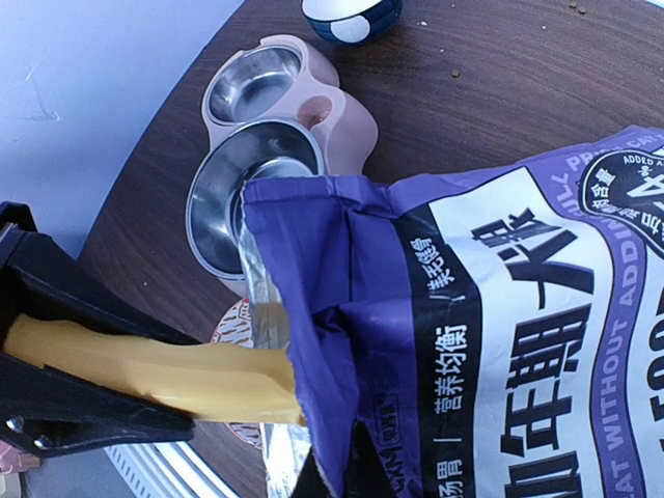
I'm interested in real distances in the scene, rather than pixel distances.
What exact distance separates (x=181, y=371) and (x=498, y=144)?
0.937 ft

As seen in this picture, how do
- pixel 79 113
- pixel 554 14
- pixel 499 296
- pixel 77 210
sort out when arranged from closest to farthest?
pixel 499 296 < pixel 554 14 < pixel 79 113 < pixel 77 210

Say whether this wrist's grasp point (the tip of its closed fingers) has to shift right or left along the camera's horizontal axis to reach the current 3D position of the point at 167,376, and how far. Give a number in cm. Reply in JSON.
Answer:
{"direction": "left", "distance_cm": 5.5}

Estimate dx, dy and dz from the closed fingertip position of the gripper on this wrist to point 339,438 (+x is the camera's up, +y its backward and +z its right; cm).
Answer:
(1.3, 2.4, -0.1)

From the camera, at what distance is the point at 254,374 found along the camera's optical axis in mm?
105

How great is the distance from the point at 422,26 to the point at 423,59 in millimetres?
59

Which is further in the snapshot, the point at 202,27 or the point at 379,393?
the point at 202,27

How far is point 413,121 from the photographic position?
31.0 cm

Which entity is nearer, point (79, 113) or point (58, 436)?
point (58, 436)

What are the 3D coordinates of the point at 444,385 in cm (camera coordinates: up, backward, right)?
(-3.9, -9.2, 3.1)

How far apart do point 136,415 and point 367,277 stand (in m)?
0.09

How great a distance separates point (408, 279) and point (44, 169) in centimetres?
58.7

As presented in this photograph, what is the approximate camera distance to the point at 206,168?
0.30m

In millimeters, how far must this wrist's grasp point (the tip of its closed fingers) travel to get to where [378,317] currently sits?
36

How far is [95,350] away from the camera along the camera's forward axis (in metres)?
0.09

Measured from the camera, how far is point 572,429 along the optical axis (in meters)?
0.09

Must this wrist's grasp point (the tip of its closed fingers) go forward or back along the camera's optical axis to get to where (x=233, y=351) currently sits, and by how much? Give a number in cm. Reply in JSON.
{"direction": "forward", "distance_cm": 1.8}

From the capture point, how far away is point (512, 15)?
0.30 meters

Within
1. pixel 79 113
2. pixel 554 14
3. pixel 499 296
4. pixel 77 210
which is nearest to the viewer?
pixel 499 296

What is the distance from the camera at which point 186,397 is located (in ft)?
0.32

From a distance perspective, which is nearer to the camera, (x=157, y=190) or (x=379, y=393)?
(x=379, y=393)

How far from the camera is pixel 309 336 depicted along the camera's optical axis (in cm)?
7.8

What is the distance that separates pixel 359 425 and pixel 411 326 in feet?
0.10

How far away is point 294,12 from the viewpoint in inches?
17.26

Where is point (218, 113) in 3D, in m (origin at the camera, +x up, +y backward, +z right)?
(0.147, -0.355, -0.131)

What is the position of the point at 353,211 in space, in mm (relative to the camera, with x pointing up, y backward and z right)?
(14, -138, 6)

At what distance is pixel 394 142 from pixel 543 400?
263 millimetres
